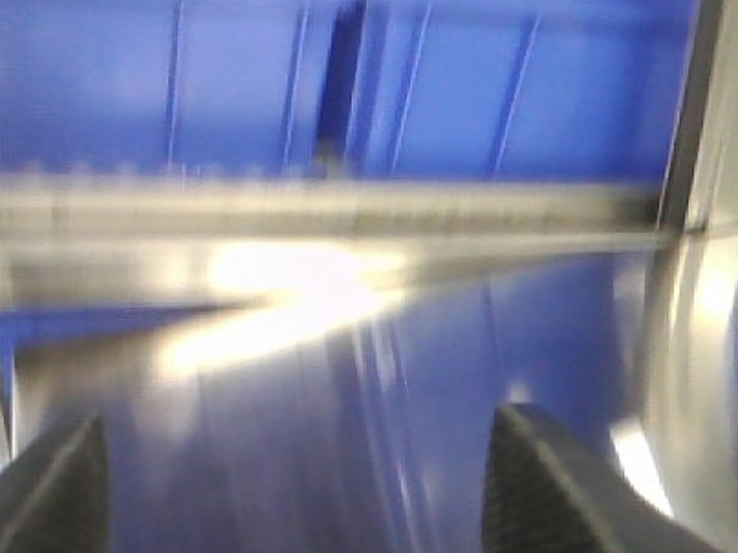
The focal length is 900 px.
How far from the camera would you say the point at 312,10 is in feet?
2.355

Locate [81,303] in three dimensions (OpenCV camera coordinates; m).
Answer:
(-0.203, 0.019, 0.629)

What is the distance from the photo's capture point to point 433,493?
485mm

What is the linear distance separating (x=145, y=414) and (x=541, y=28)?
1.493ft

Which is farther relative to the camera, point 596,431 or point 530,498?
point 596,431

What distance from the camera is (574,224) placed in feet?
2.627

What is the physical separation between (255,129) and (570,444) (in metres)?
0.675

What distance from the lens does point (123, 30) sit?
26.58 inches

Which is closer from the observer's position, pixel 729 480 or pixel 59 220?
pixel 729 480

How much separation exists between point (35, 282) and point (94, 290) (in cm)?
4.1

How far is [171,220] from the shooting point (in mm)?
670

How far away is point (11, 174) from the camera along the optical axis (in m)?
0.707

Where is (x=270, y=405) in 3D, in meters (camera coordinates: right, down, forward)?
(-0.060, 0.078, 0.547)

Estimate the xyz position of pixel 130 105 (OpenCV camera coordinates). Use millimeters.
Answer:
(-190, -137, 709)

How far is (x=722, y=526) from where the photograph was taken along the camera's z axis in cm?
47.7

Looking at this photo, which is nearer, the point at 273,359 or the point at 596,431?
the point at 596,431

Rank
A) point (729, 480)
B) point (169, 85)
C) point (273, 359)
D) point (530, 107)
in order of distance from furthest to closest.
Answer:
point (530, 107) → point (169, 85) → point (273, 359) → point (729, 480)

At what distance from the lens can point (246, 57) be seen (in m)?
0.722

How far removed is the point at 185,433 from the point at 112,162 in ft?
0.981

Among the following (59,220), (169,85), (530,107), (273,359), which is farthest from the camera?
(530,107)

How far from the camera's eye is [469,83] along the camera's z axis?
29.94 inches

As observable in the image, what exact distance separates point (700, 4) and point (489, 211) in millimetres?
227

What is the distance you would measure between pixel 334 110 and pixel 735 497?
1.463 ft
